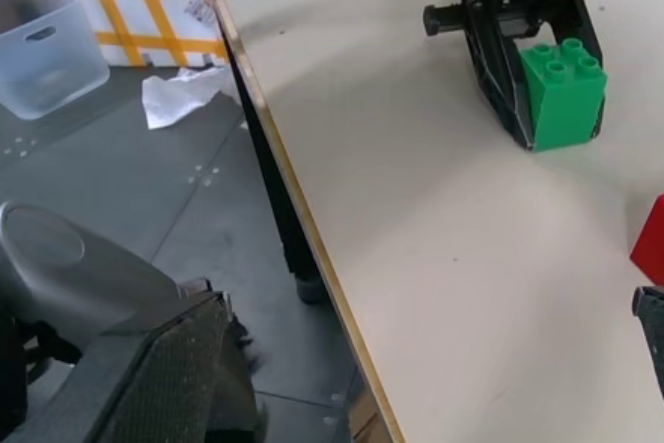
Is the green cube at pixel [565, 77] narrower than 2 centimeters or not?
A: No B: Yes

A

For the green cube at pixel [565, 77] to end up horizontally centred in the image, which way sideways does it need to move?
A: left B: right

A

